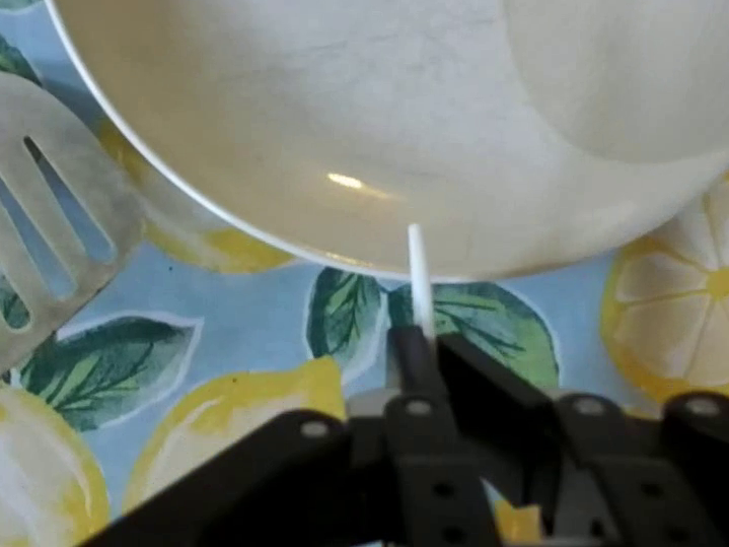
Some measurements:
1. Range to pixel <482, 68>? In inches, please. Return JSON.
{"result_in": 8.8}
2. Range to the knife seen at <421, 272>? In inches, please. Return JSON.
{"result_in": 7.1}
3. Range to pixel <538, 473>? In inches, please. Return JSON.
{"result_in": 4.2}
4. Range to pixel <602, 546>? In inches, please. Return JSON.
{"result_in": 3.7}
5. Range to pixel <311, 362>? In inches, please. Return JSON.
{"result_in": 8.8}
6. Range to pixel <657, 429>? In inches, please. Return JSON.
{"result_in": 4.9}
